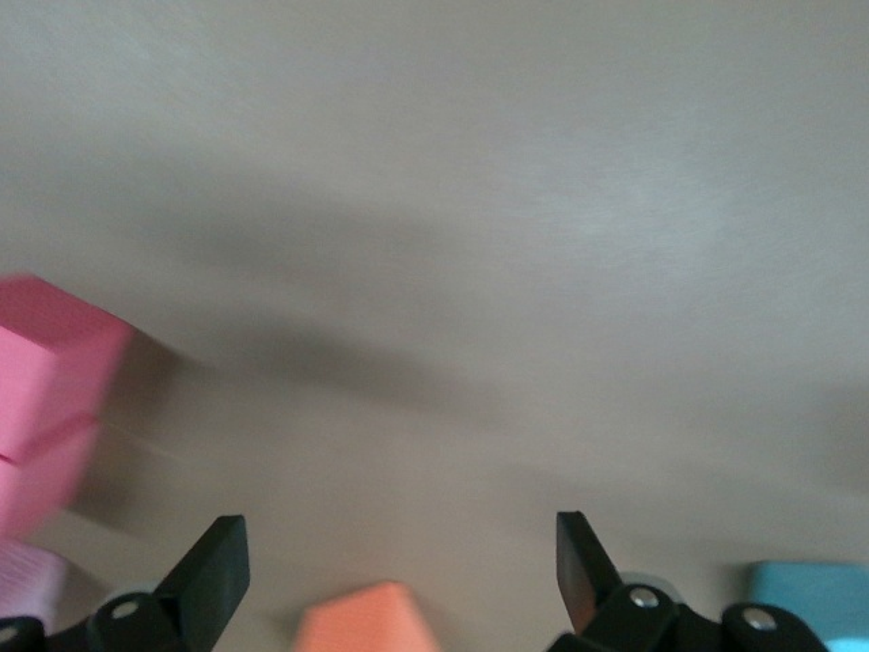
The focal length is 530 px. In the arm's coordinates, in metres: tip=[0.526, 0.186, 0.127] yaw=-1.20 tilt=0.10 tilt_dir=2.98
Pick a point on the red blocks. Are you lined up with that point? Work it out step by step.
Red blocks: pixel (48, 395)
Where the gripper would land: (427, 389)
Offset right in the image ~ -0.178 m
Offset up in the image ~ 0.011 m
Image right, in the arm's axes = (cos(yaw), sin(yaw)) = (cos(-1.20), sin(-1.20)) = (0.362, -0.932)
Image up, in the arm's axes = (-sin(yaw), cos(yaw)) = (0.932, 0.362)
Move = offset right * image right + offset up * image up = -0.178 * (0.362, -0.932) + 0.011 * (0.932, 0.362) = (-0.054, 0.170) m
Goal = tip + move = (0.526, 0.186) + (-0.054, 0.170) = (0.472, 0.356) m
Distance to move = sqrt((-0.054)**2 + 0.170**2) = 0.178 m
Lined up (within 0.02 m)? 0.178 >= 0.02, so no
